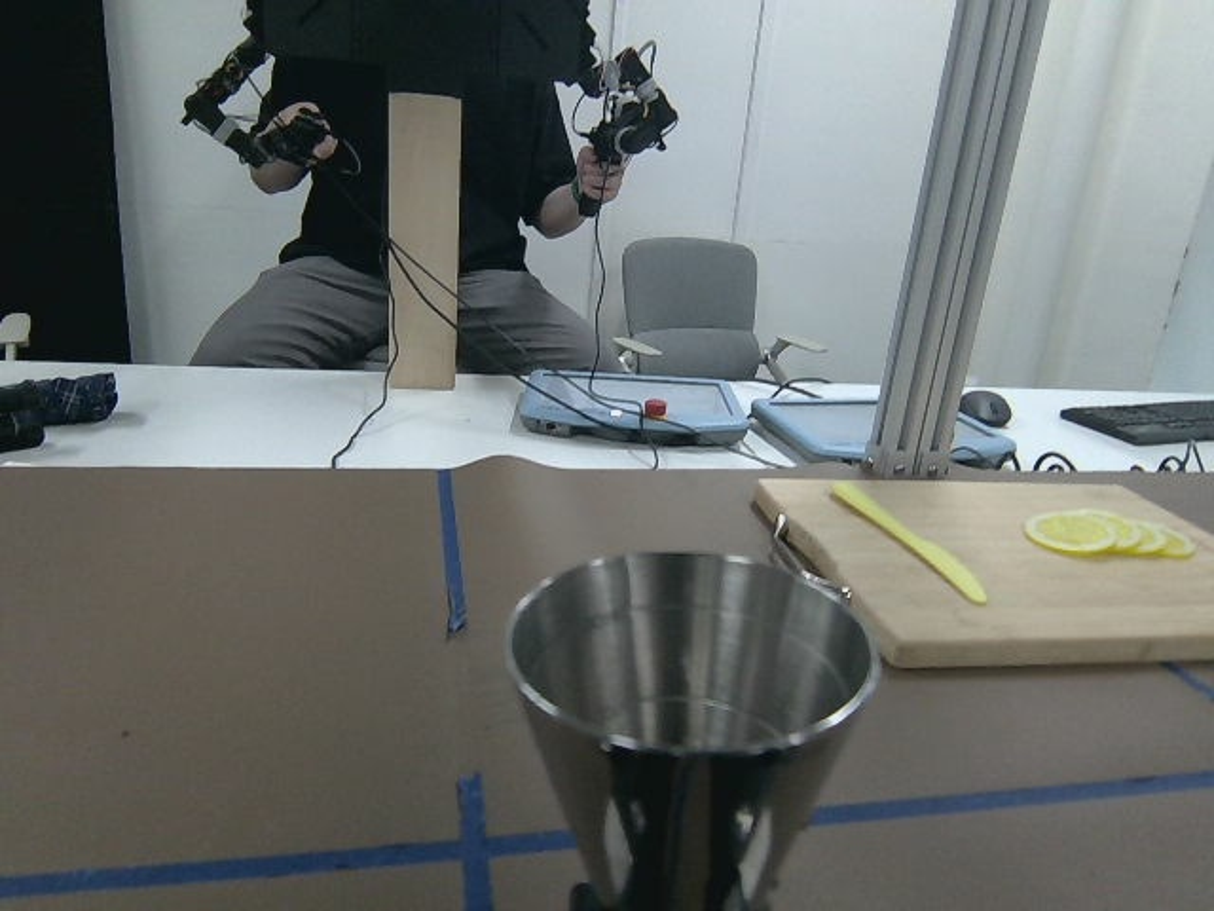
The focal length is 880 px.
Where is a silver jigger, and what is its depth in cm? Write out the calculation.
Location: (689, 805)
Endpoints: (532, 731), (843, 731)
Span in pixels = 843 - 532 = 311 px
Actual span ~ 6.8 cm
Depth = focal length * actual span / span in pixels = 880 * 6.8 / 311 = 19.2 cm
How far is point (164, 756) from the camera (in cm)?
36.8
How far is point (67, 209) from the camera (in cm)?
210.3
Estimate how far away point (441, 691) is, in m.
0.426
